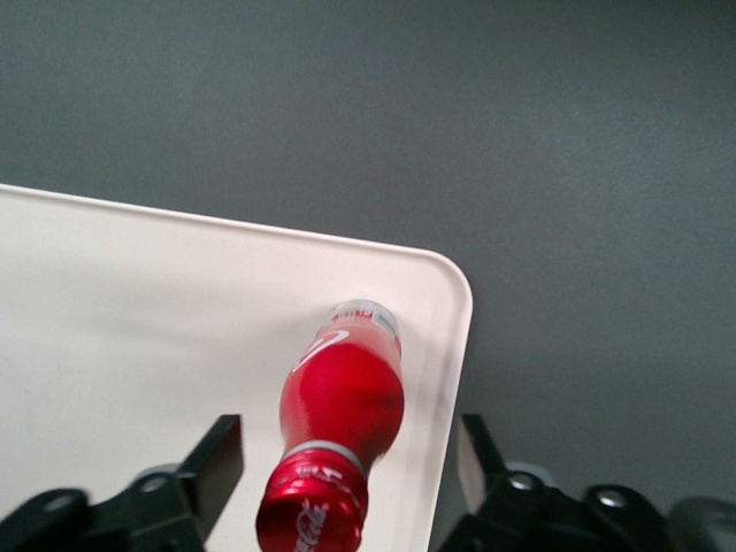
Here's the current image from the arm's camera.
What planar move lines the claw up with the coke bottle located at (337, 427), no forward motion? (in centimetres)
left: 0.2 / up: 0.7
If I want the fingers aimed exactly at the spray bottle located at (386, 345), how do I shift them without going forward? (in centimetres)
no spray bottle in this image
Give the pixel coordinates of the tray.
(127, 323)
